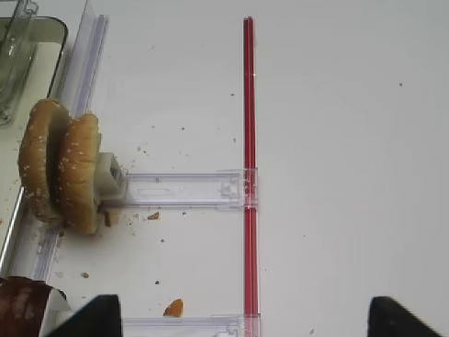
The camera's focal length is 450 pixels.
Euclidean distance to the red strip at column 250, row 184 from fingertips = 0.283 metres
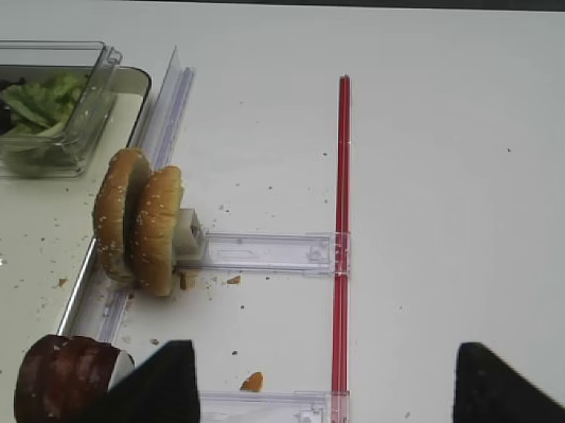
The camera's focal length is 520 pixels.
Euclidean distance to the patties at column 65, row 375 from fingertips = 0.221 metres
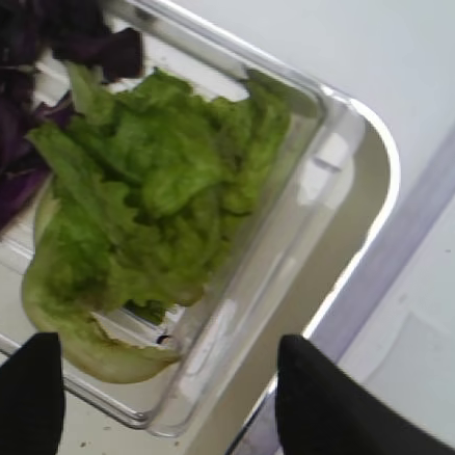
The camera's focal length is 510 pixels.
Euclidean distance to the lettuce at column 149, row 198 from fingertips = 0.076 metres
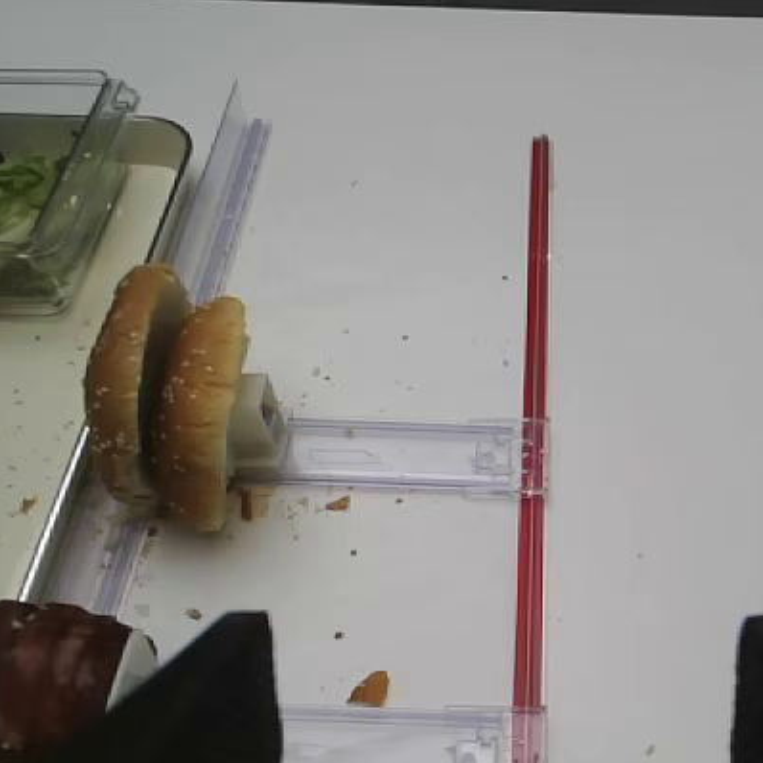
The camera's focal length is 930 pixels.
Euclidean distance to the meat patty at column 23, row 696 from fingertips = 0.221 metres
